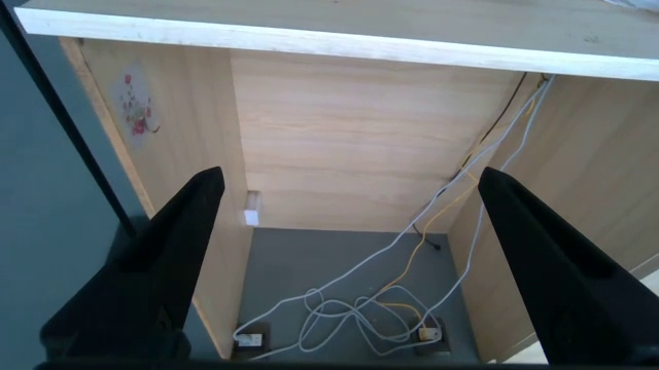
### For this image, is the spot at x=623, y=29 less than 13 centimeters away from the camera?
nope

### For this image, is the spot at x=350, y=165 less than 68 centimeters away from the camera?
nope

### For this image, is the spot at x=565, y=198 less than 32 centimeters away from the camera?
nope

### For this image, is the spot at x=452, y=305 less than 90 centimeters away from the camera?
nope

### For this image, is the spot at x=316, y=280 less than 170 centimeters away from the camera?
yep

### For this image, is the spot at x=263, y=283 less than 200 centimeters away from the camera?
yep

